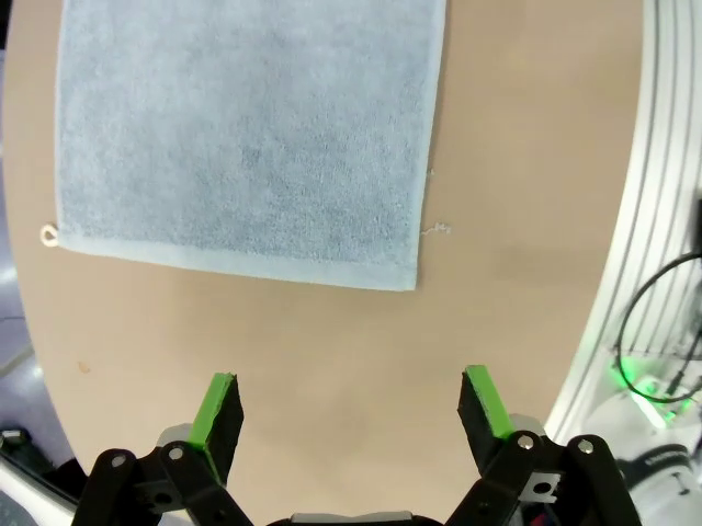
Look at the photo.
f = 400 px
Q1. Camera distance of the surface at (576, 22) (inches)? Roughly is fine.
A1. 8 inches

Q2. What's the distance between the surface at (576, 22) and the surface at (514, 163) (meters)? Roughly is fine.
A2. 0.12 meters

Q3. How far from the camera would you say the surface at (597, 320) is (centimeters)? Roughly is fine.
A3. 42 centimeters

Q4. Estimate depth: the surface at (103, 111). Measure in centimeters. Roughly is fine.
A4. 27 centimeters

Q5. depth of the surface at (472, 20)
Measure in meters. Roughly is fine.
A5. 0.22 meters

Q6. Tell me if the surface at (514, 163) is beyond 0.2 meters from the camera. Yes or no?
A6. Yes

